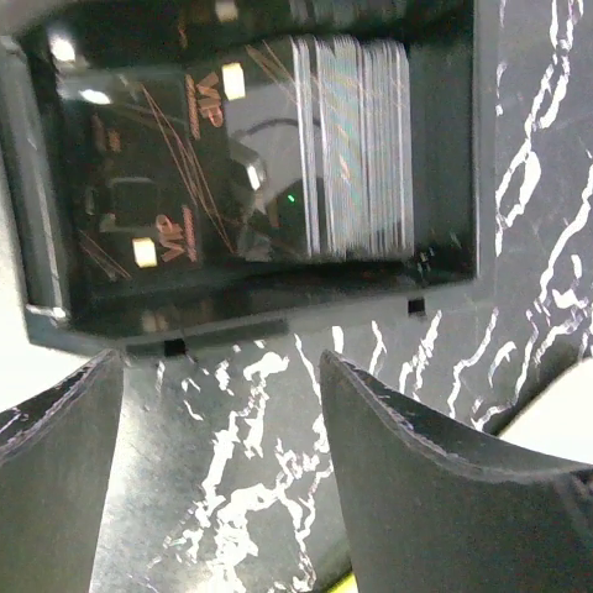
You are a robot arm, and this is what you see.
Q1. Can you confirm the jaws are lined up with the black box at 26,185 to within 4 cm? (yes/no)
A1. no

Q2. how far forward along the gripper's axis is the black box at 26,185 relative to the finger tips
A2. 6.9 cm

